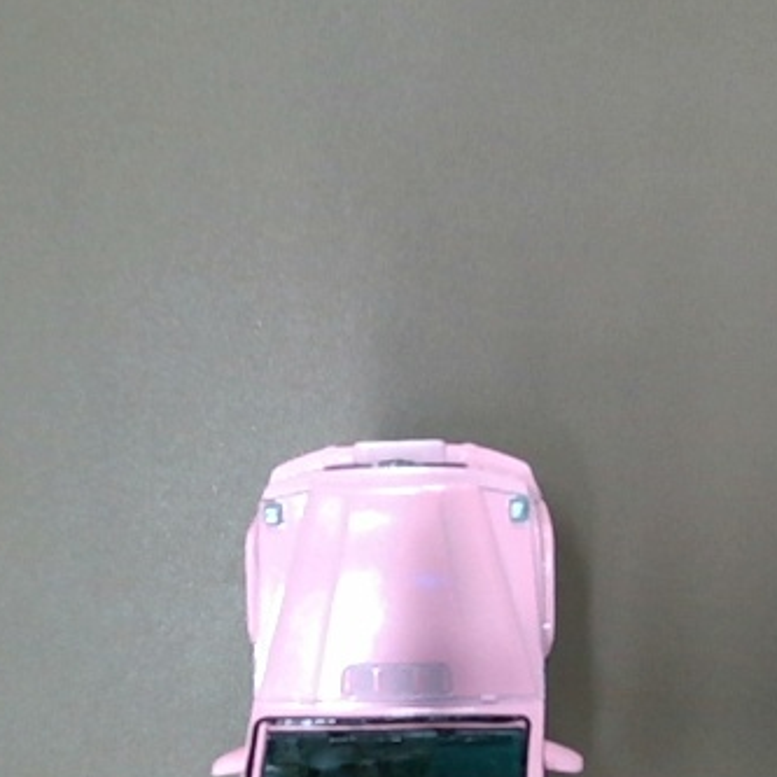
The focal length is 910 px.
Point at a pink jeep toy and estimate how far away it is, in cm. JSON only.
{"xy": [397, 556], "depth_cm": 14.3}
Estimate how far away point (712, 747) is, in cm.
21.2
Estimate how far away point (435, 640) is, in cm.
14.1
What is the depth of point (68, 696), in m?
0.210
